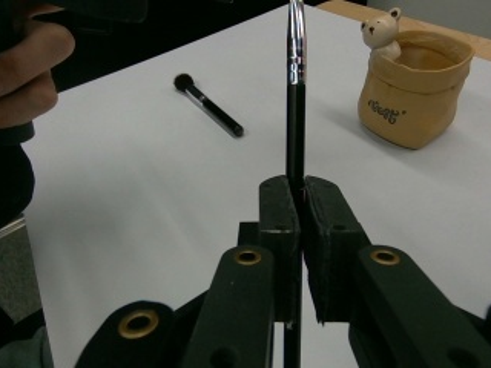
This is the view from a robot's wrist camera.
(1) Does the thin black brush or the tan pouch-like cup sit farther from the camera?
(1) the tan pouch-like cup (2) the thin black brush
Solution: (1) the tan pouch-like cup
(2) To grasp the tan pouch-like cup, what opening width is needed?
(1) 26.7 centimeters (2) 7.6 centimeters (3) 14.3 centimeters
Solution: (2) 7.6 centimeters
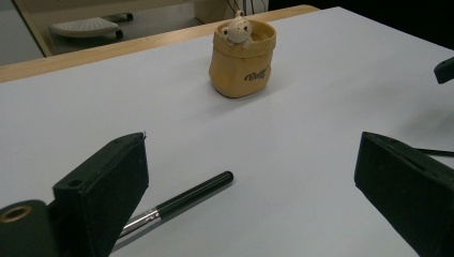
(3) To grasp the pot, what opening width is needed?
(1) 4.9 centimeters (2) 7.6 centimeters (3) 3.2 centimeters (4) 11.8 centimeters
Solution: (2) 7.6 centimeters
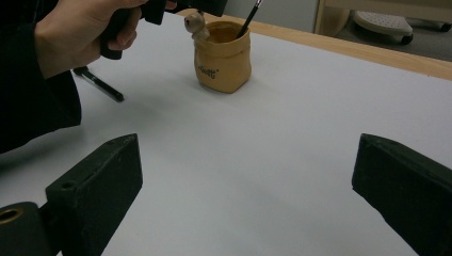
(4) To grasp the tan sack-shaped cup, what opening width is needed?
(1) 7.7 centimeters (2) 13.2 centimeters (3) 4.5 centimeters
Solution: (1) 7.7 centimeters
